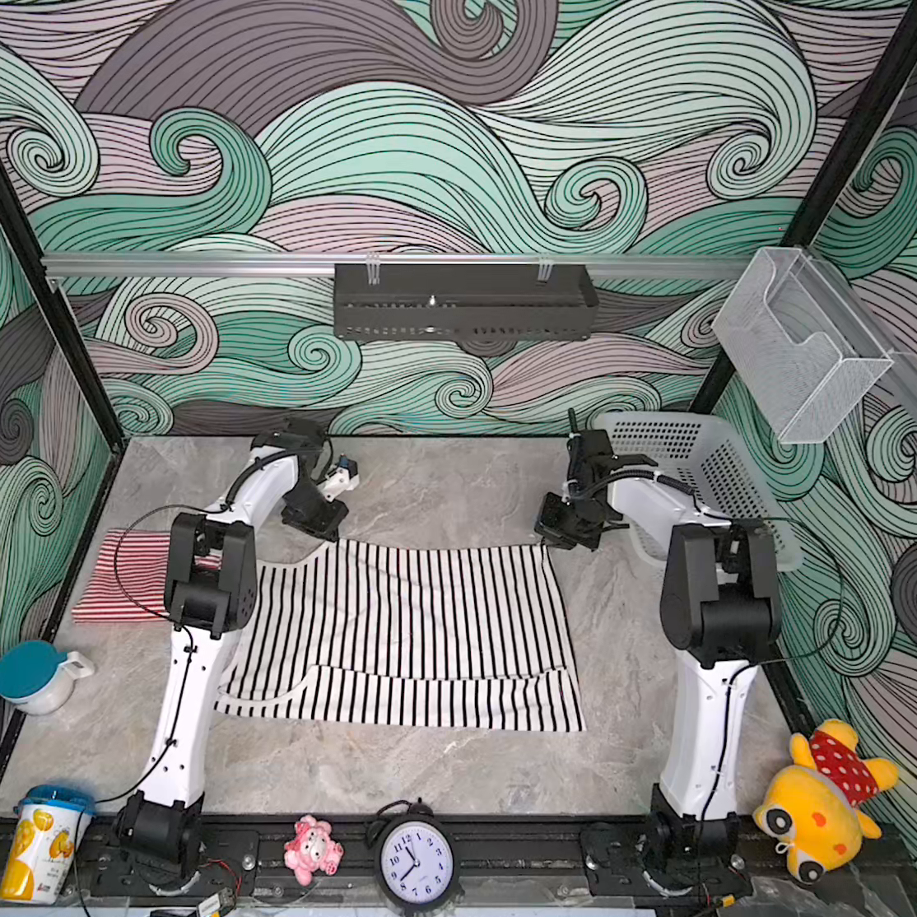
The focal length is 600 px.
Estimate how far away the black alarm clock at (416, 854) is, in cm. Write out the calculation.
Opposite edges: (377, 873), (454, 836)
Real size ≈ 10.2 cm
Apparent size = sqrt((454 - 377)^2 + (873 - 836)^2) = 85 px
Distance = focal length * real size / apparent size = 600 * 10.2 / 85 = 72.0 cm
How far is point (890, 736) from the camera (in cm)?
78.9
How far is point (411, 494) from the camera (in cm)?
114.3
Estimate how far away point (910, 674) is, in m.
0.762
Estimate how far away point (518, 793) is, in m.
0.805
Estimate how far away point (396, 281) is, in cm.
96.7
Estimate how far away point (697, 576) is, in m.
0.579
